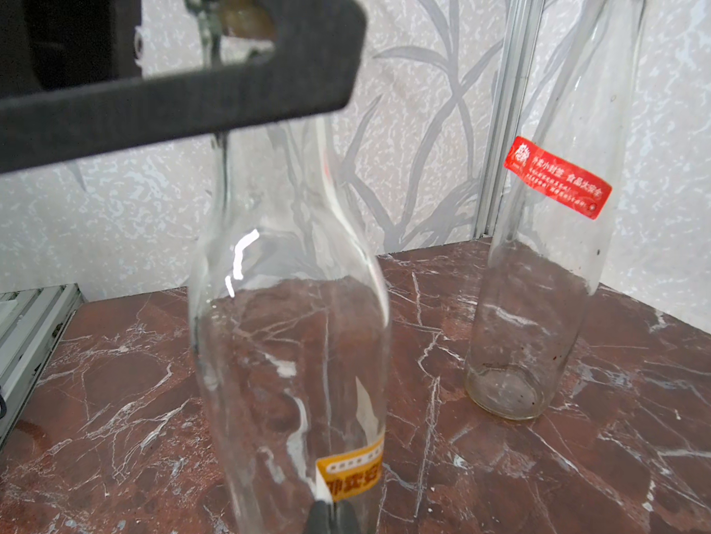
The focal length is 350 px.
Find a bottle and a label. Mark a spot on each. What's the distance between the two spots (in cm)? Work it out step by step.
Bottle: at (557, 217), depth: about 22.3 cm
Label: at (554, 176), depth: about 21.7 cm
Offset across the image: about 2.3 cm
Depth offset = 22.3 - 21.7 = 0.6 cm
Total distance = sqrt(offset across the image^2 + depth offset^2) = sqrt(2.3^2 + 0.6^2) = 2.4 cm
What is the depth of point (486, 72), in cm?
58.4
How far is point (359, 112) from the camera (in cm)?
55.2
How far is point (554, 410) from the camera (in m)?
0.31
